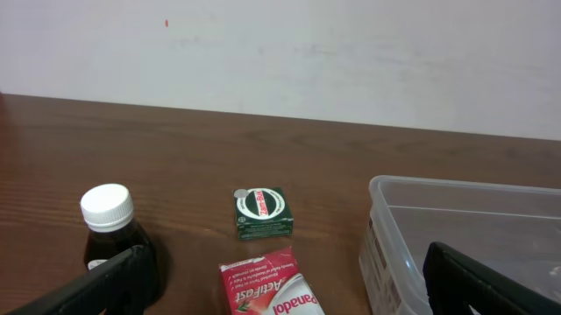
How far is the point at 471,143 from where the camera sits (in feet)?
1.975

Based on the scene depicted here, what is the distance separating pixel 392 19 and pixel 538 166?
399 mm

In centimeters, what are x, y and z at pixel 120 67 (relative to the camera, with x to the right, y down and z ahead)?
(-32.2, -18.0, 56.2)

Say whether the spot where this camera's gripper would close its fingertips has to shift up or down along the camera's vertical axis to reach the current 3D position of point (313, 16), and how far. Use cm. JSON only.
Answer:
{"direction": "up", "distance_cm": 29.2}

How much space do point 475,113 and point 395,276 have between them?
0.574m

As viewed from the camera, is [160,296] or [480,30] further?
[480,30]

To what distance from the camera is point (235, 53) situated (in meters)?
0.550

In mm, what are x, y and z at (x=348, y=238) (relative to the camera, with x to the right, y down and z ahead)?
(78, 96, 339)

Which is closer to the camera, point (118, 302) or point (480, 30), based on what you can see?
point (118, 302)

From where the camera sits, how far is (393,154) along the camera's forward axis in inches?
20.73

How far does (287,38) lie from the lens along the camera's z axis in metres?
0.535

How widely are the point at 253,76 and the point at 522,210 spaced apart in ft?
1.541

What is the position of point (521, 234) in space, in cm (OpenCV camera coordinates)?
(26.3, 8.5, 30.9)

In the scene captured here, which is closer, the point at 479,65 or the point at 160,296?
the point at 160,296

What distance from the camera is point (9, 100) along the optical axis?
1.864 feet

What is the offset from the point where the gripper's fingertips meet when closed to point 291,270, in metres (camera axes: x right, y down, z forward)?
(0.009, 0.066, 0.154)

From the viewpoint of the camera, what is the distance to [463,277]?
0.070 metres

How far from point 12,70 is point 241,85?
45.5 centimetres

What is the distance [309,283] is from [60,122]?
1.704ft

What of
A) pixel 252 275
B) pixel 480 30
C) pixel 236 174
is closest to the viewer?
pixel 252 275

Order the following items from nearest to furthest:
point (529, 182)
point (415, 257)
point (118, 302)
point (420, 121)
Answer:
point (118, 302) < point (415, 257) < point (529, 182) < point (420, 121)

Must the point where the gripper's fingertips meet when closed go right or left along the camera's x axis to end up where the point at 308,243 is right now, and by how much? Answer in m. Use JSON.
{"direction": "right", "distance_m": 0.031}

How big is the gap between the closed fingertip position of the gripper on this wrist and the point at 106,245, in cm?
16.7

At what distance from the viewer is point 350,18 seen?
518 millimetres

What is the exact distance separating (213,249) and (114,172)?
207mm

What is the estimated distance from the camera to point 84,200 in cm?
19.3

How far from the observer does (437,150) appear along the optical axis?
0.554 metres
